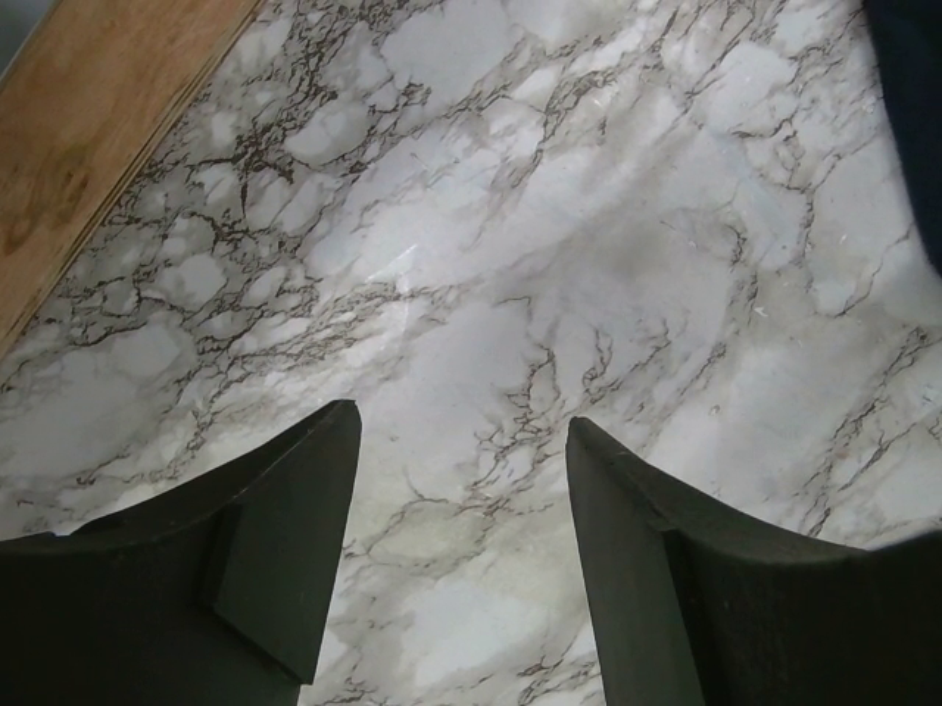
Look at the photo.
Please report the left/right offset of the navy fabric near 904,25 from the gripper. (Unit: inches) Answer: I'd say 7.7in to the right.
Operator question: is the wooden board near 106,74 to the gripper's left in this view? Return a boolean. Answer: True
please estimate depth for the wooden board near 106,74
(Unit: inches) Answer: Roughly 9.6in from the viewpoint.
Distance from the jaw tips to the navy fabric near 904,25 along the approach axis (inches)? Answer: About 7.5in along the axis.
